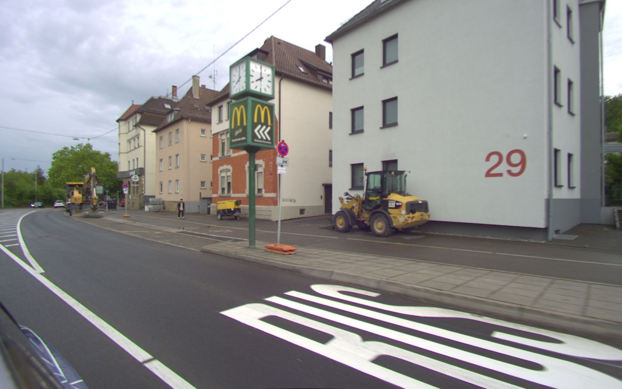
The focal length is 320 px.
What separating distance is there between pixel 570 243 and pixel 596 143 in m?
6.21

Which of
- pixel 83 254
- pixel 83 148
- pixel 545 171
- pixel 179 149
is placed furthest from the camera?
pixel 83 148

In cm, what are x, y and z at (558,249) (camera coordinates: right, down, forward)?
(713, 154, 913)

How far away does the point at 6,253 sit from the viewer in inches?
367

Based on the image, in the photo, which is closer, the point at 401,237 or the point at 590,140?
the point at 401,237

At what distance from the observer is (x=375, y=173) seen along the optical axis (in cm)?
1312

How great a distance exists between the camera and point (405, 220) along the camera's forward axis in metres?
11.8

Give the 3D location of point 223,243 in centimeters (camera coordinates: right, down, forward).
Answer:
(-274, 159, 1063)

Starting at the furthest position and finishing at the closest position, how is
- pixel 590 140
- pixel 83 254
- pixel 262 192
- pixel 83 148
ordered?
1. pixel 83 148
2. pixel 262 192
3. pixel 590 140
4. pixel 83 254

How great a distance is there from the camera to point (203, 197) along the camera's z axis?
35.9 metres

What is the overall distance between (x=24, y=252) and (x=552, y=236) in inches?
635

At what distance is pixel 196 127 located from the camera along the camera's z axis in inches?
1395

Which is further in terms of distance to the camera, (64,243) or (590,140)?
(590,140)

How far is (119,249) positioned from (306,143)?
619 inches

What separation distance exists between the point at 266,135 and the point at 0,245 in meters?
9.90

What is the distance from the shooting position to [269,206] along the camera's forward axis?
71.9 feet

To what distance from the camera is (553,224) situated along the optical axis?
10.4 meters

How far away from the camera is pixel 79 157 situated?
68.6 m

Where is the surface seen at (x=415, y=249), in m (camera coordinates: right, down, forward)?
(3.19, 1.59, 9.39)

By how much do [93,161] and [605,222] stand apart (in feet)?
271

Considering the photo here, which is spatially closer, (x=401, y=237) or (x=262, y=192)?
(x=401, y=237)

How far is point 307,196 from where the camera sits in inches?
927

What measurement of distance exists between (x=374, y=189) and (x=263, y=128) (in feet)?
18.7
